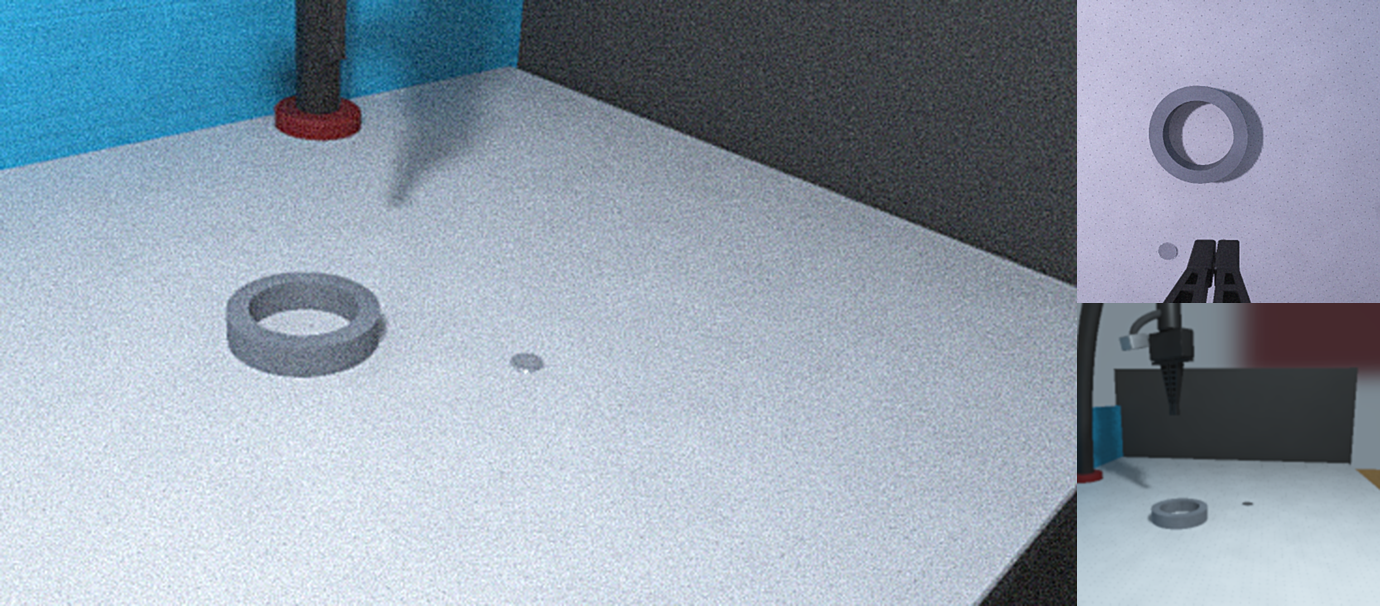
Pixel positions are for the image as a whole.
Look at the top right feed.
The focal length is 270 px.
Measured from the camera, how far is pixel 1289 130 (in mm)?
307

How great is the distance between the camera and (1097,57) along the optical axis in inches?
11.85

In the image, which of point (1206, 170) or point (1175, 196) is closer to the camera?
point (1206, 170)

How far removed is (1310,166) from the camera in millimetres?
315

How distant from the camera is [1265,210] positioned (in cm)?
33.1

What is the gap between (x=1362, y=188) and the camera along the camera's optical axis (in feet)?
1.044

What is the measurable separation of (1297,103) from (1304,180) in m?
0.092

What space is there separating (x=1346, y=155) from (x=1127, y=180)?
0.261m

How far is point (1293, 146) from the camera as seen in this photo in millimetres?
311

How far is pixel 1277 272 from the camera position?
34.9 centimetres

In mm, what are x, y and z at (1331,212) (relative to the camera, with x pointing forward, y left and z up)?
(327, -126, -75)

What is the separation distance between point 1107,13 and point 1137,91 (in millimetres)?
84

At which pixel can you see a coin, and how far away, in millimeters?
(1167,251), 348 millimeters

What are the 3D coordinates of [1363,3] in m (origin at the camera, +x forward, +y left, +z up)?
(0.274, -0.138, 0.152)

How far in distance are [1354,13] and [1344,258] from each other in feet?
0.940

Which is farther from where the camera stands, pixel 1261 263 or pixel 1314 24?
pixel 1261 263

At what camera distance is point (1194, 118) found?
0.310 meters
